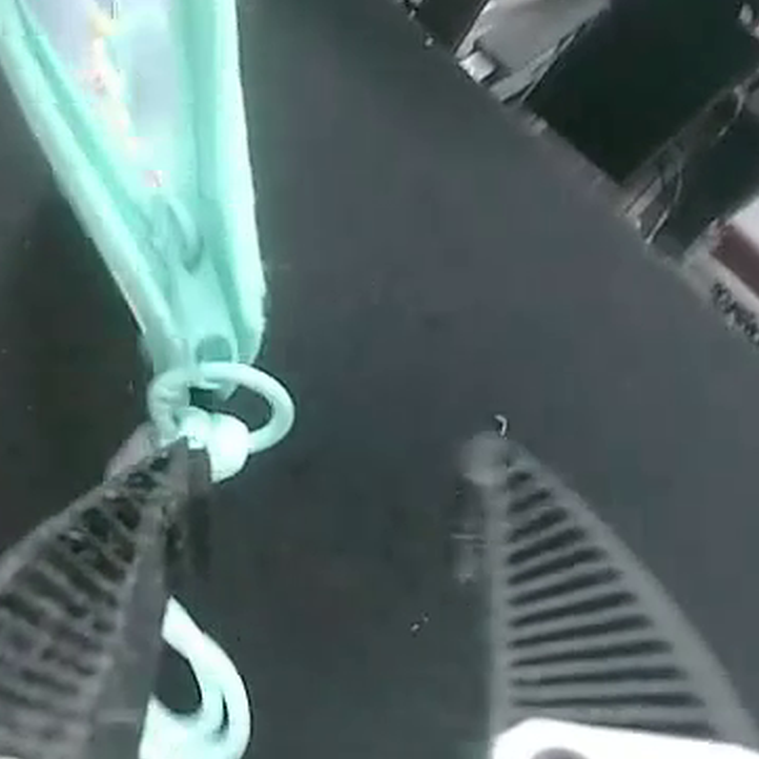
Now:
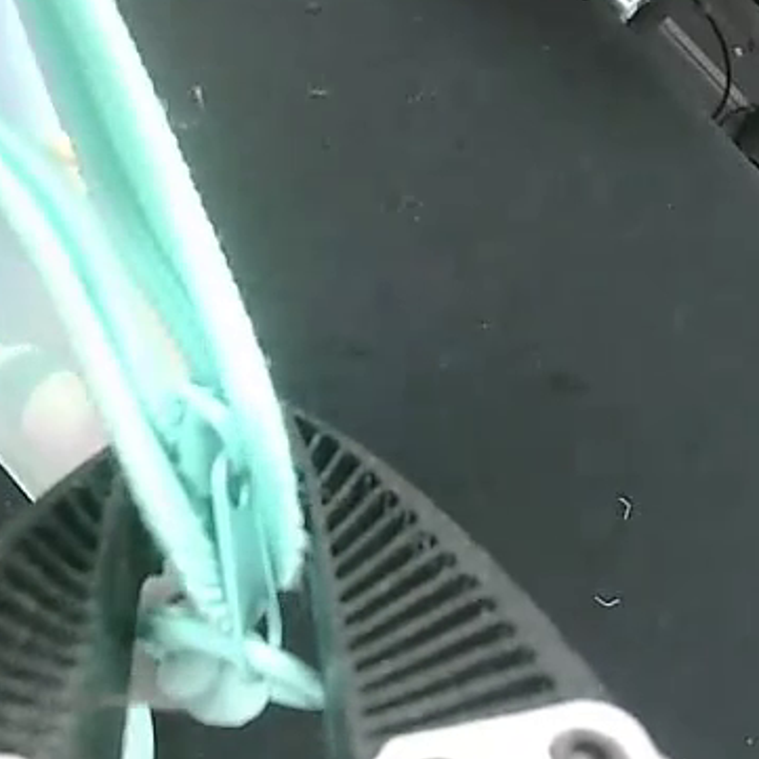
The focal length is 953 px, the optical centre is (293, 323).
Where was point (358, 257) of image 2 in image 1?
[280, 229]
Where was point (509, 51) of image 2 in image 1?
[387, 85]
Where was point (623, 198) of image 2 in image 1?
[491, 195]
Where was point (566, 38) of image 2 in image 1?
[431, 78]
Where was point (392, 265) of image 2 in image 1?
[309, 236]
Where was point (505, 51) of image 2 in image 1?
[384, 84]
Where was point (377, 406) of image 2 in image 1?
[307, 343]
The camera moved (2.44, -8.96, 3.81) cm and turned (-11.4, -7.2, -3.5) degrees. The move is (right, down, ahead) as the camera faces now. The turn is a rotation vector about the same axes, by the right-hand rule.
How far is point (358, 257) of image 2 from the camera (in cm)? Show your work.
Match in image 1: (280, 229)
Lens distortion: small
Corrected for the turn = (280, 229) rotated by (11.4, 7.2, 3.5) degrees = (415, 33)
Disparity in y = 33 - 257 = -224 px
Pixels from centre = 33 - 323 = -290 px
Depth = (focal length · move down - pixels from centre · move ahead) / disparity = (953 · (-8.96) - (-290) · 3.81) / (-224) = (-8538.88 - (-1104.9)) / (-224) = -7433.98 / (-224) = 33.2 cm
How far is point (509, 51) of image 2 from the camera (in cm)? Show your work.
Match in image 1: (387, 85)
Lens distortion: small
Corrected for the turn = (387, 85) rotated by (11.4, 7.2, 3.5) degrees = (544, -127)
Disparity in y = -127 - 51 = -178 px
Pixels from centre = -127 - 323 = -450 px
Depth = (focal length · move down - pixels from centre · move ahead) / disparity = (953 · (-8.96) - (-450) · 3.81) / (-178) = (-8538.88 - (-1714.5)) / (-178) = -6824.38 / (-178) = 38.3 cm
